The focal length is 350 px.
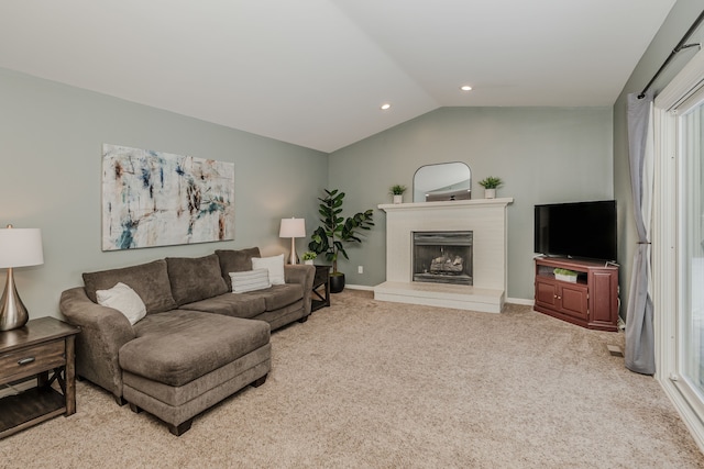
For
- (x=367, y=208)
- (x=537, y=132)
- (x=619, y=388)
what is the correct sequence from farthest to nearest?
(x=367, y=208)
(x=537, y=132)
(x=619, y=388)

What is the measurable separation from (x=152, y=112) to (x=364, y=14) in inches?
90.3

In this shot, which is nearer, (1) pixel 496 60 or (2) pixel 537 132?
(1) pixel 496 60

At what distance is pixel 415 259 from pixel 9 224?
477 centimetres

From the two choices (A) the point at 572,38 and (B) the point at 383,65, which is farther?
(B) the point at 383,65

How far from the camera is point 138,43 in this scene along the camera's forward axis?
262 cm

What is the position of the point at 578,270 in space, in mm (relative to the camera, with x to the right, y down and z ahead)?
(2627, 422, 4086)

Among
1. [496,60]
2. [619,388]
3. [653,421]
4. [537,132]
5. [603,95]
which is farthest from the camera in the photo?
[537,132]

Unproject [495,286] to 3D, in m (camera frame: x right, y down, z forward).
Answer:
(2.07, 0.75, 5.07)

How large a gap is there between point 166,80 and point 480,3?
8.77ft

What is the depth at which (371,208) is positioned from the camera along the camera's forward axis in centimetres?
610

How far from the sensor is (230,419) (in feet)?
7.14

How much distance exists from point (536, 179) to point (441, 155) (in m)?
1.39

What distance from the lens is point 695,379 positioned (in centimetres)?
236

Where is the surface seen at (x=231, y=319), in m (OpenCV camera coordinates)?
(-0.94, 0.66, 2.75)

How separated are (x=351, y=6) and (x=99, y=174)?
2592 millimetres

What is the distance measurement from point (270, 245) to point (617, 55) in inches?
173

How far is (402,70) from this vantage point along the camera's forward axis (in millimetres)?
3928

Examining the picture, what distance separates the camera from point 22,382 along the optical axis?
2.59 meters

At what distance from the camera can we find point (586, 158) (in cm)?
453

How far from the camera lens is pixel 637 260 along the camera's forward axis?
2.77m

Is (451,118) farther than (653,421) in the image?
Yes

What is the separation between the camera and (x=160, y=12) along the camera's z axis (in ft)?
7.86
